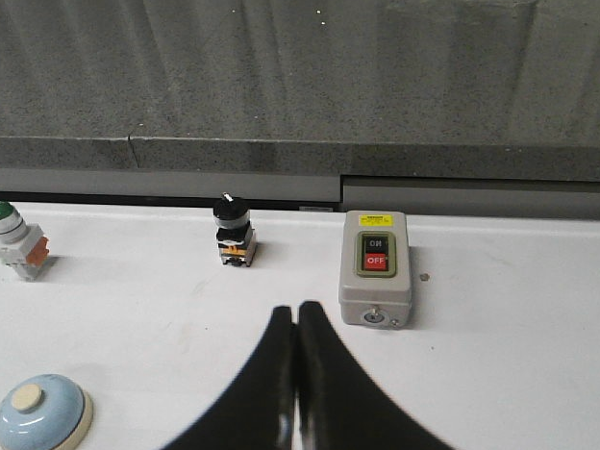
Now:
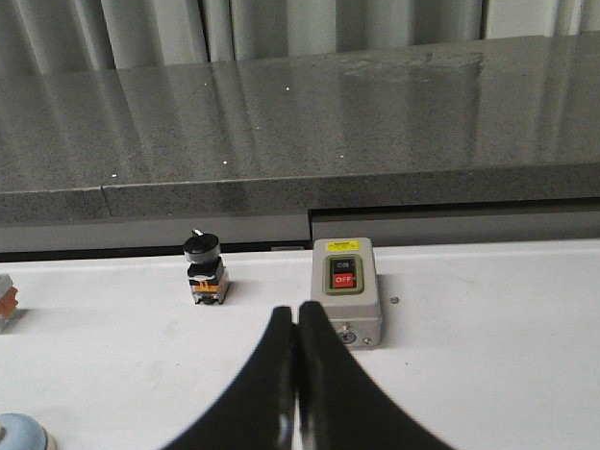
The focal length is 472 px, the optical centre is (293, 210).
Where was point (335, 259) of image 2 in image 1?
[367, 235]
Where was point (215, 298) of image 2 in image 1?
[243, 261]
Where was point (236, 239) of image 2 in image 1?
[265, 196]
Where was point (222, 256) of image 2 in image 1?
[251, 216]
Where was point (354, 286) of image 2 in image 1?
[386, 268]
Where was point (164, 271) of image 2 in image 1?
[192, 225]
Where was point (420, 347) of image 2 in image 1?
[448, 331]
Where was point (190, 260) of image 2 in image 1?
[219, 224]
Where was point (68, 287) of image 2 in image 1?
[97, 235]
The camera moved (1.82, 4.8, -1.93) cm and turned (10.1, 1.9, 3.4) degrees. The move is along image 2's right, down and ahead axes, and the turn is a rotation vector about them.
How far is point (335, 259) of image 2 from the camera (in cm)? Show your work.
In image 1: (367, 235)
Lens distortion: small
Corrected for the turn = (367, 235) rotated by (-10.1, -1.9, -3.4) degrees = (357, 316)
Shift in y = 316 - 259 = 57 px
Pixels from centre = 316 - 210 = 106 px
Depth = (focal length * move down - pixels from centre * move ahead) / shift = (472 * 4.8 - 106 * (-1.93)) / 57 = (2265.6 - (-204.58)) / 57 = 2470.18 / 57 = 43.3 cm
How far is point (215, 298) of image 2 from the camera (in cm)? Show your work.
In image 1: (243, 261)
Lens distortion: small
Corrected for the turn = (243, 261) rotated by (-10.1, -1.9, -3.4) degrees = (231, 352)
Shift in y = 352 - 298 = 54 px
Pixels from centre = 352 - 210 = 142 px
Depth = (focal length * move down - pixels from centre * move ahead) / shift = (472 * 4.8 - 142 * (-1.93)) / 54 = (2265.6 - (-274.06)) / 54 = 2539.66 / 54 = 47.0 cm
